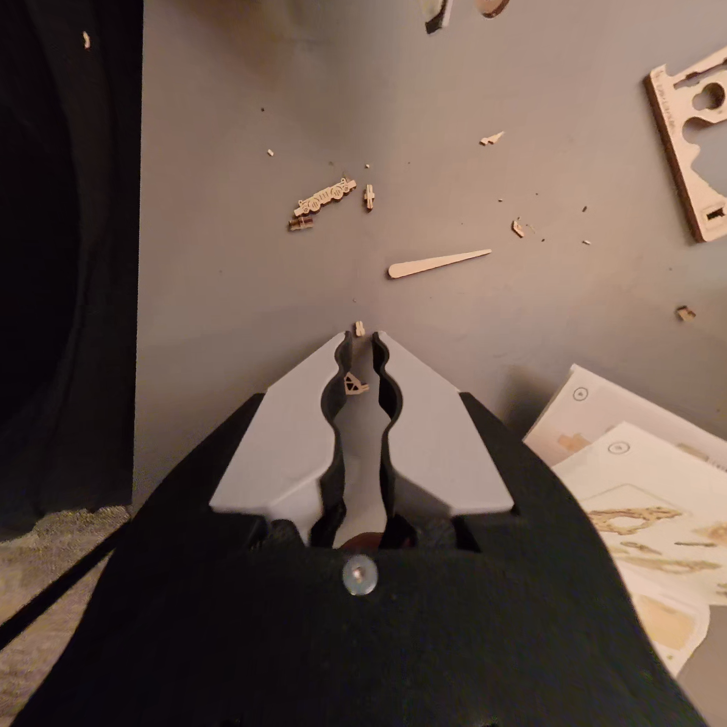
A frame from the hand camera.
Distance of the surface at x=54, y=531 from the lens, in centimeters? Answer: approximately 80.2 cm
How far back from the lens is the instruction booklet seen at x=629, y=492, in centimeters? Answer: approximately 12.4 cm
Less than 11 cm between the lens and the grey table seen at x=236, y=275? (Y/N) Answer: N
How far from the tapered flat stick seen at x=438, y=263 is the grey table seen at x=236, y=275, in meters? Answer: approximately 0.100 m
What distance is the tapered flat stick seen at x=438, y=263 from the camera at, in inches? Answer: approximately 6.0 in
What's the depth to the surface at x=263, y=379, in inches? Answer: approximately 6.0 in
